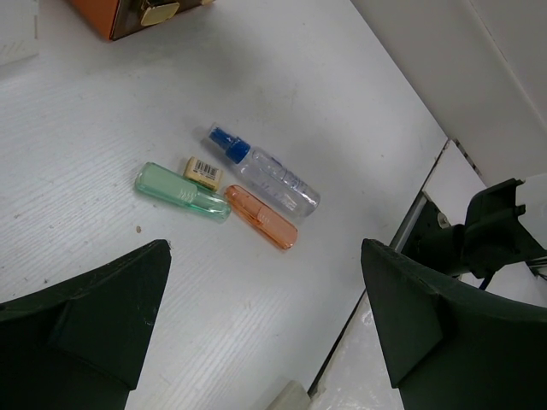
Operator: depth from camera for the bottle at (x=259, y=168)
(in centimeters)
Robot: 32 centimeters.
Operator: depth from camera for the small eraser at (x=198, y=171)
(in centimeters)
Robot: 30 centimeters.
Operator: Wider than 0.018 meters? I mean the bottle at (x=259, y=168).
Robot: Yes.
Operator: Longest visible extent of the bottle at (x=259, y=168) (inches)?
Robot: 5 inches.
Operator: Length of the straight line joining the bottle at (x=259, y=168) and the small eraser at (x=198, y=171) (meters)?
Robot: 0.06 meters.
